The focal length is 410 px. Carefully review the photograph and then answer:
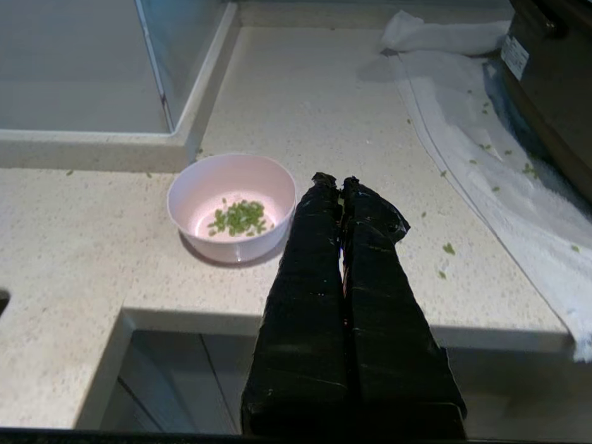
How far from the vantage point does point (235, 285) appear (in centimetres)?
36.6

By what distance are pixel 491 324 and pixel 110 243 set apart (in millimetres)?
352

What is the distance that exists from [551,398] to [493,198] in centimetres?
23.8

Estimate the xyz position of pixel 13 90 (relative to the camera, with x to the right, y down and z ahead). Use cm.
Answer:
(-28.3, -13.3, 41.5)

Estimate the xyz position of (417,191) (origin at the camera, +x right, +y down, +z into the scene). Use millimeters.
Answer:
(134, -33, 449)

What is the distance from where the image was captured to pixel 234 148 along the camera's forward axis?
498 millimetres

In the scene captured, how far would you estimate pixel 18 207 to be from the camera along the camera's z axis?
0.430 meters

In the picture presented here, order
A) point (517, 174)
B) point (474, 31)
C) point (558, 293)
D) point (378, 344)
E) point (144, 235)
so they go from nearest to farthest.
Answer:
point (378, 344) → point (558, 293) → point (144, 235) → point (517, 174) → point (474, 31)

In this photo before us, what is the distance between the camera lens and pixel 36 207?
0.430 m

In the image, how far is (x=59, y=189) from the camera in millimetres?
448

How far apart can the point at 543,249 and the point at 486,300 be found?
88mm

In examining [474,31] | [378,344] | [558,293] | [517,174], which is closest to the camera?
[378,344]

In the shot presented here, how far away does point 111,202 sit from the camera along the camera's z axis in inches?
17.11

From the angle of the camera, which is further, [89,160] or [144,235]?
[89,160]

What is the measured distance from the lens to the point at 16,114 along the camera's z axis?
1.429ft

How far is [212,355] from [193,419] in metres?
0.225

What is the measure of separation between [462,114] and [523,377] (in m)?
0.328

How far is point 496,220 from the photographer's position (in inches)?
16.34

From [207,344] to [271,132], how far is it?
0.264 metres

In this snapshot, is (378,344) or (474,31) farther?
(474,31)

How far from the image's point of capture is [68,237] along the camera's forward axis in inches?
15.85

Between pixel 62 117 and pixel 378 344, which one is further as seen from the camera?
pixel 62 117

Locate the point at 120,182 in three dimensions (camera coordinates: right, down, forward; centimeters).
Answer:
(-19.2, -4.4, 45.6)
